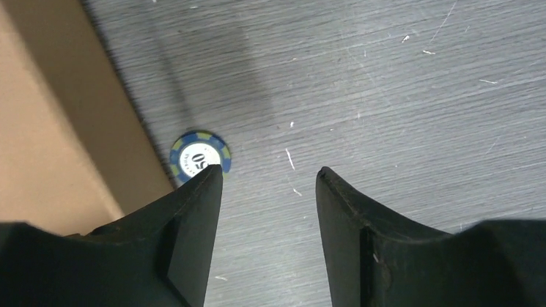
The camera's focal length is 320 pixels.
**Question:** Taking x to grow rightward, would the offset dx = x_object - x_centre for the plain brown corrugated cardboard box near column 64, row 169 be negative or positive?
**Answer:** Negative.

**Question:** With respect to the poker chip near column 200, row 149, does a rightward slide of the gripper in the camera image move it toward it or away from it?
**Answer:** Away from it.

